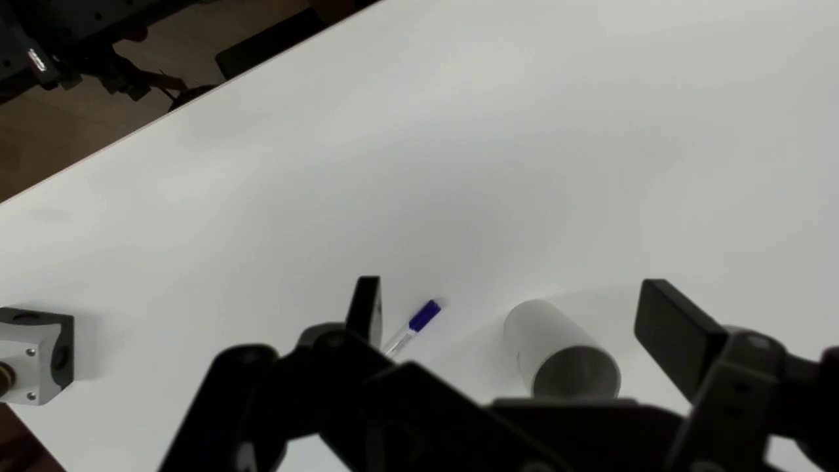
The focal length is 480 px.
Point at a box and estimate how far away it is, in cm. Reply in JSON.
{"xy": [40, 360], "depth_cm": 46.8}
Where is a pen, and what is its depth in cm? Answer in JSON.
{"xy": [424, 316], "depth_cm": 53.1}
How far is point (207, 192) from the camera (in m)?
0.492
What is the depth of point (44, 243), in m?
0.491
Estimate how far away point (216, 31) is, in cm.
115.0
